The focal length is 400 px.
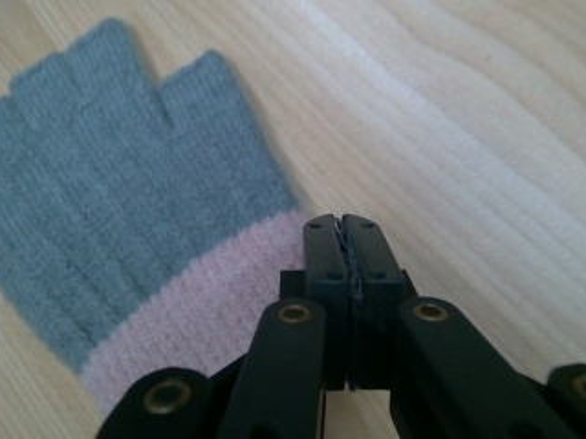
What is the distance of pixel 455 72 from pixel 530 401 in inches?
4.53

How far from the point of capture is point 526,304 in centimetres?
12.1

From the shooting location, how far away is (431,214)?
0.421 ft

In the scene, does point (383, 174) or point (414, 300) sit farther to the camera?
point (383, 174)

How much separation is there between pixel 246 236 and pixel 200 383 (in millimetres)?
69

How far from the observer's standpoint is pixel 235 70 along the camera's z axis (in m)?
0.144

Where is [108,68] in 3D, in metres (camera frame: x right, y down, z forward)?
(-0.066, -0.054, 0.143)

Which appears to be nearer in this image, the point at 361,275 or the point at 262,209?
the point at 361,275

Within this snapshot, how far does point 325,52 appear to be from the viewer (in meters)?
0.141

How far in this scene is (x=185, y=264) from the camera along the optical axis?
0.131 metres

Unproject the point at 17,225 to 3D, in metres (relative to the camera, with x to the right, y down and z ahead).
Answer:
(-0.094, 0.002, 0.139)

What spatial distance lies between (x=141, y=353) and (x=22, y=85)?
0.364 ft

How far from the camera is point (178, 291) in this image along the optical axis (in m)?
0.117

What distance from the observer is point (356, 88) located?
13.7 centimetres

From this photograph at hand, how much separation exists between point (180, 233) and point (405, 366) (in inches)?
3.43

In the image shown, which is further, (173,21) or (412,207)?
(173,21)

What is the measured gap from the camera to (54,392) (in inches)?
5.32

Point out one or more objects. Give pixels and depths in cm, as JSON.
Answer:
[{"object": "glove", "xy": [103, 227], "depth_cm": 13.5}]
